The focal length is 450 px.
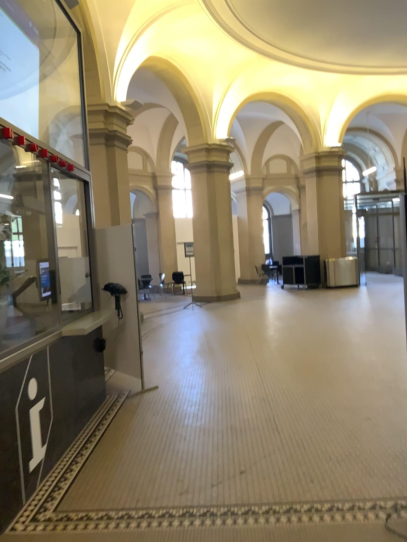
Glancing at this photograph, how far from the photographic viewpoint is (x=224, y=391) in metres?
4.95

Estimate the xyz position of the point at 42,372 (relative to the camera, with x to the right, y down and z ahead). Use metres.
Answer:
(-1.16, 0.78, 3.27)

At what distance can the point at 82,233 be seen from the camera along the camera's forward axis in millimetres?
4926

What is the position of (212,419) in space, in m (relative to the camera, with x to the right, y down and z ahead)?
(0.09, 1.44, 4.22)

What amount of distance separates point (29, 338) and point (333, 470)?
229cm

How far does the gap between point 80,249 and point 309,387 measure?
288 cm

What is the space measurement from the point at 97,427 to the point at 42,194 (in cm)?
214

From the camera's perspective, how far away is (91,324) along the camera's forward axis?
4.23 meters

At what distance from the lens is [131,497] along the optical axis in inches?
116

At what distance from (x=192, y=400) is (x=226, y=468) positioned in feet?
4.95

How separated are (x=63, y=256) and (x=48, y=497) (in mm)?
2011

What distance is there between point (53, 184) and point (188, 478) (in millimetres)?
2516

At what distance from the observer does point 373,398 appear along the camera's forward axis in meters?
4.48

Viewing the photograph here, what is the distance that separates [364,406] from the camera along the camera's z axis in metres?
4.28

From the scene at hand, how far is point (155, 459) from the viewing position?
3471 mm

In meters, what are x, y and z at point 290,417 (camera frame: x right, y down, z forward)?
(0.80, 1.39, 4.14)

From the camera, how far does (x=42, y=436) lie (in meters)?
3.29

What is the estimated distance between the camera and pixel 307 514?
8.70 ft
